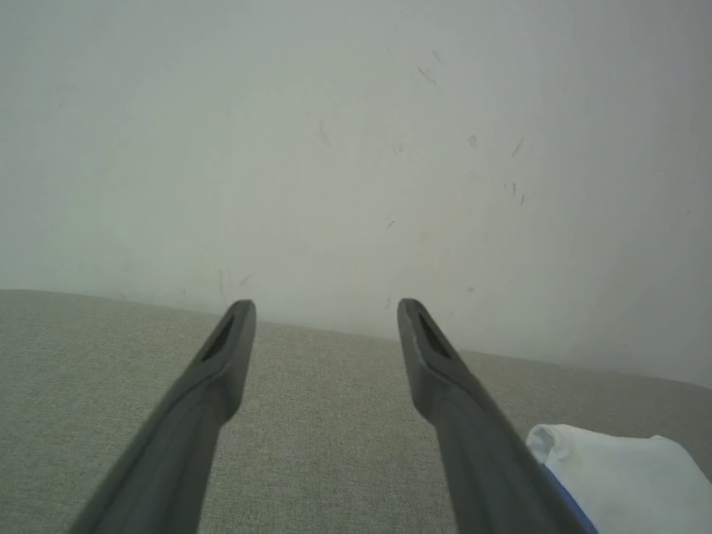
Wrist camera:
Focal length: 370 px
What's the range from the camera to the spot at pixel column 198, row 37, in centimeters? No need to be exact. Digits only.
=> 43
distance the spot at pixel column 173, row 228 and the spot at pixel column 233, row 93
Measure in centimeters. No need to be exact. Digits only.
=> 21
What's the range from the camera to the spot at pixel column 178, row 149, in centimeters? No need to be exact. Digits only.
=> 48
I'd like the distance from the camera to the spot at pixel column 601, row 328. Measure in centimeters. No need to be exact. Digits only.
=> 62
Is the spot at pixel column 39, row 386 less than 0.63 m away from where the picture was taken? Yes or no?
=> Yes
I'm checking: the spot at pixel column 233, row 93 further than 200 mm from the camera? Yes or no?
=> Yes
